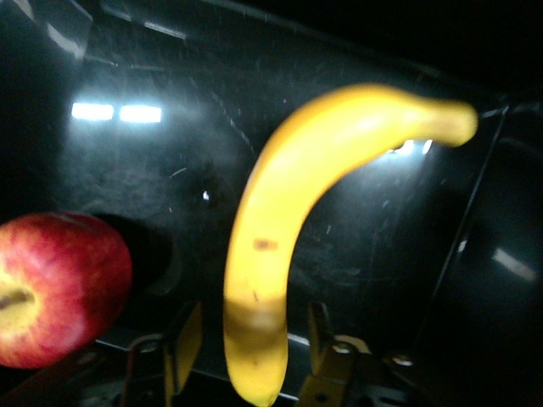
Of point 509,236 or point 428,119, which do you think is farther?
point 509,236

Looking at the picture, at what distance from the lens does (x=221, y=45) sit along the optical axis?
0.183 m

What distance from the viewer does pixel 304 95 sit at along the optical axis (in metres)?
0.186

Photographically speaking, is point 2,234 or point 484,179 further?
point 484,179

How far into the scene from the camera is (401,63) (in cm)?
18.5

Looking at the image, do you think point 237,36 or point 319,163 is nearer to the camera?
point 319,163

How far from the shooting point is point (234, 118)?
0.188m

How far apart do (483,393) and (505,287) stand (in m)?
0.053

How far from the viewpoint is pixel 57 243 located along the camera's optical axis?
0.140 meters

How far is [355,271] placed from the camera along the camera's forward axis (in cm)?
19.9

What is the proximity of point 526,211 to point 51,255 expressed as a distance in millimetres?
220

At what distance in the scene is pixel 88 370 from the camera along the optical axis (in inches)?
4.00

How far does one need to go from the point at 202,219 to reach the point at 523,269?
16.8 centimetres

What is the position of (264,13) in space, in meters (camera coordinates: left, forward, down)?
(0.006, 0.181, -0.107)

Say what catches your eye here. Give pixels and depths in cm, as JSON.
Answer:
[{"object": "banana", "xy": [288, 228], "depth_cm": 14.8}]

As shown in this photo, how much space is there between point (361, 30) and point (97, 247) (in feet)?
0.565

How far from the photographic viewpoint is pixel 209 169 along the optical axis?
0.628 feet

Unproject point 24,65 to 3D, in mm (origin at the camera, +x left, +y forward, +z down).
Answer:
(142, 185, -80)
